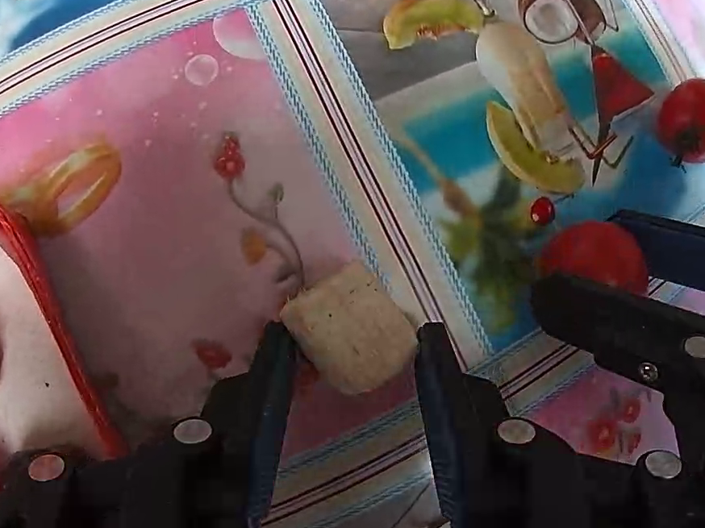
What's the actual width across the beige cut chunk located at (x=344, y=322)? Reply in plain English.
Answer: For the beige cut chunk located at (x=344, y=322), the width is 24 millimeters.
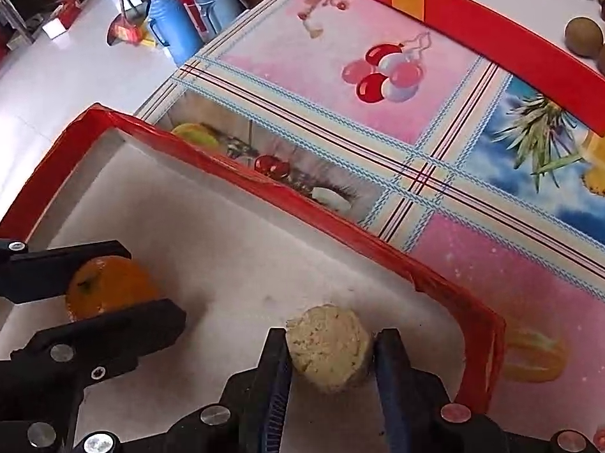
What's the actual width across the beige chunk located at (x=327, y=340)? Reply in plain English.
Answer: For the beige chunk located at (x=327, y=340), the width is 23 millimeters.
